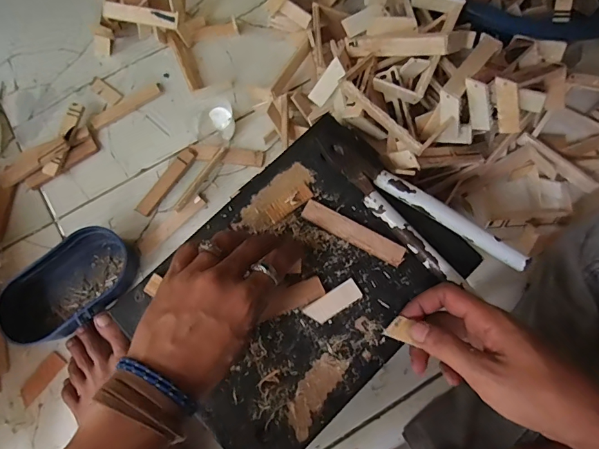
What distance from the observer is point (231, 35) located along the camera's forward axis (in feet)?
1.898

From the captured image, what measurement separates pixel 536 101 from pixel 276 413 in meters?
0.356

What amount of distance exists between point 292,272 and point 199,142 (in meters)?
0.251

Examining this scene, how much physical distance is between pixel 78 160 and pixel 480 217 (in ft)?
1.682

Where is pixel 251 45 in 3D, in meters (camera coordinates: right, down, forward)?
(-0.066, -0.244, 0.575)

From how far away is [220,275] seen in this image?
0.959ft

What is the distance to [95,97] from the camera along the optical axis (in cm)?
56.1

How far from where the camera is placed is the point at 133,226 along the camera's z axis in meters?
0.524

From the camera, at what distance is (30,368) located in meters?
0.495

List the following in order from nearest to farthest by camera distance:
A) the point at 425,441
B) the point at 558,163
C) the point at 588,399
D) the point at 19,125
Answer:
the point at 588,399 < the point at 425,441 < the point at 558,163 < the point at 19,125

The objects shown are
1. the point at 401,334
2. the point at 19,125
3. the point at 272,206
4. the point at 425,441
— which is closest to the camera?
the point at 401,334

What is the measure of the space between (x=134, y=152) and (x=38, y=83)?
17.0 cm

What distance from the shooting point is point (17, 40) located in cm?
58.0

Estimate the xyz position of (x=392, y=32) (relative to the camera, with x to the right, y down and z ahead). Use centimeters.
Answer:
(9.1, -18.8, 41.1)

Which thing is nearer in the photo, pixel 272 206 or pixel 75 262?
pixel 272 206

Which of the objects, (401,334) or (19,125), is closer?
(401,334)

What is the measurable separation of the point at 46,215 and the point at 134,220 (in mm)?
115

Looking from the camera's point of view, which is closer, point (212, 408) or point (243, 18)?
point (212, 408)

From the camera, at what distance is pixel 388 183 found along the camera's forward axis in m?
0.385

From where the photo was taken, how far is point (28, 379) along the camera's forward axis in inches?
19.38

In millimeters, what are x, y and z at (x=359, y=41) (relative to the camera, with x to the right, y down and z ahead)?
(60, -185, 424)

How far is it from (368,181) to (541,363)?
19.5cm

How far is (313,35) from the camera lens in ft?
1.581
